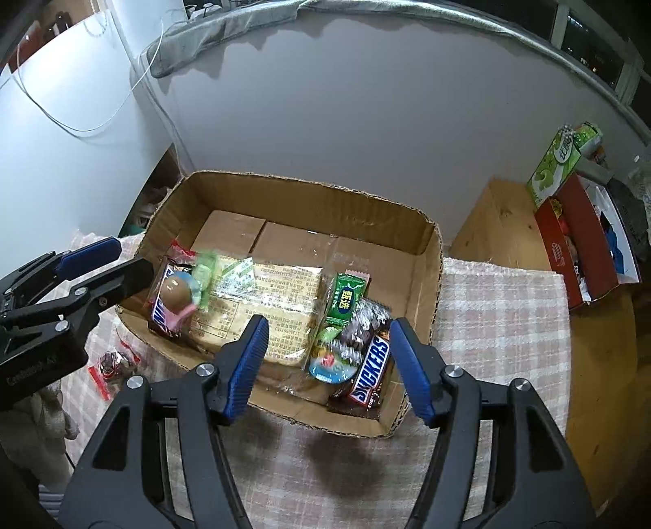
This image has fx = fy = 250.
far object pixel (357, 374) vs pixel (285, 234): pixel (285, 234)
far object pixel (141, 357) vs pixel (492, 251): pixel (492, 251)
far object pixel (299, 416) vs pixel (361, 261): pixel (361, 261)
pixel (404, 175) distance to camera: 26.4 inches
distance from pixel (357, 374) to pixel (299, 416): 2.1 inches
